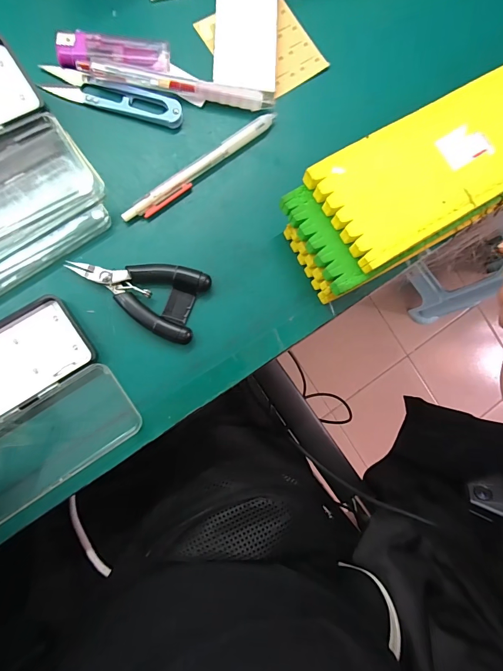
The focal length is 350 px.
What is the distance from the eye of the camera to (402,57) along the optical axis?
0.325 m

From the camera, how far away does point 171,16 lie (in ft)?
0.902

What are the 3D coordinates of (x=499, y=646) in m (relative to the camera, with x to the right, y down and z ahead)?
(0.230, 0.289, 0.327)

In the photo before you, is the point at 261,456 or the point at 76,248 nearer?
the point at 76,248

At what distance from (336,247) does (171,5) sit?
235 mm

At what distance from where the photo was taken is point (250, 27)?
0.273 meters

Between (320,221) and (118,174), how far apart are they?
0.494ft

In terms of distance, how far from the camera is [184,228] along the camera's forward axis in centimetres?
26.7

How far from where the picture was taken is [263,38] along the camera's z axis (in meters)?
0.274

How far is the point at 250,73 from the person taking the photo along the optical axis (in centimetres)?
27.2

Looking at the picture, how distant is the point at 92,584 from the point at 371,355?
37.93 inches

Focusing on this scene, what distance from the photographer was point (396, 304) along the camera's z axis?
1114 millimetres

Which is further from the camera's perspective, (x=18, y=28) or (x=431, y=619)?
(x=431, y=619)

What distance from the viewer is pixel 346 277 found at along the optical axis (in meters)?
0.239

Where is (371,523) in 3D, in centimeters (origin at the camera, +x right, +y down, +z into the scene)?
(13.9, 21.8, 40.8)

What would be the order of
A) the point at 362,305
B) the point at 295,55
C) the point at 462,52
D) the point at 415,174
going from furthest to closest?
the point at 362,305
the point at 462,52
the point at 295,55
the point at 415,174

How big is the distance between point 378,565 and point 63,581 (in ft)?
1.017

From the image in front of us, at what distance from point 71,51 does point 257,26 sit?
0.141 m

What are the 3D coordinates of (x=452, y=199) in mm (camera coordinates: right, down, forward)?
(137, -93, 240)

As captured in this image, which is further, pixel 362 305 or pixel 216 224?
pixel 362 305

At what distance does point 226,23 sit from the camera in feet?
0.889

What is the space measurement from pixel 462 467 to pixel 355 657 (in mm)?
317

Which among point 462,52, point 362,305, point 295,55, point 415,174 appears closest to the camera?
point 415,174
